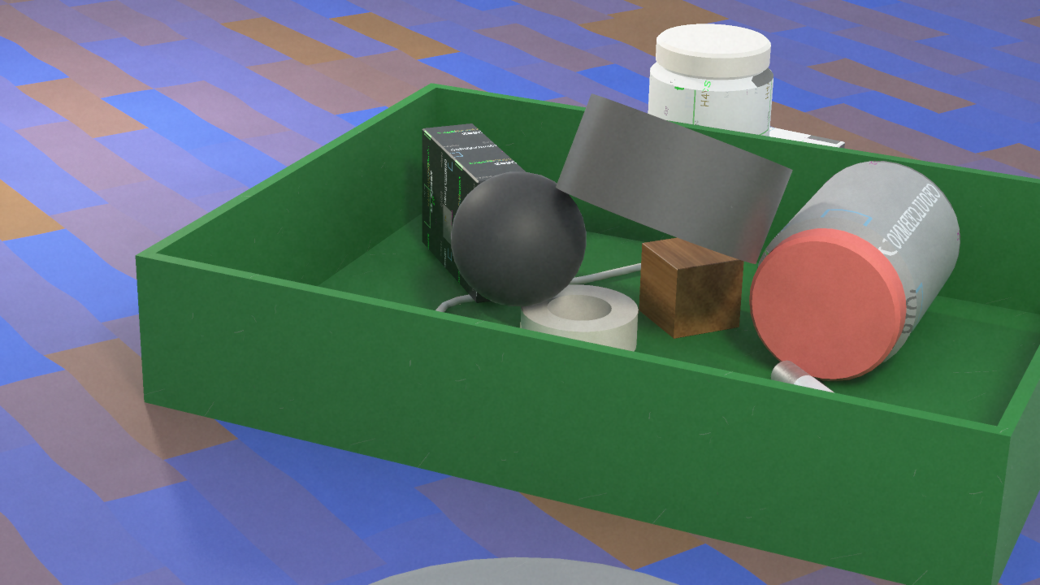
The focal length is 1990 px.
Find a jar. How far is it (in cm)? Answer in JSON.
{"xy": [855, 270], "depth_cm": 93.3}
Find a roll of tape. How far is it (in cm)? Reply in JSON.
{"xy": [673, 179], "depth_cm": 90.5}
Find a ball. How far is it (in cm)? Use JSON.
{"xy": [518, 239], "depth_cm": 94.8}
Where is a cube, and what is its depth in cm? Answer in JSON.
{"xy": [689, 288], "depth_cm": 100.3}
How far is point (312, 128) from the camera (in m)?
1.31
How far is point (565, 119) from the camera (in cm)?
112.6
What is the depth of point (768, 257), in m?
0.95
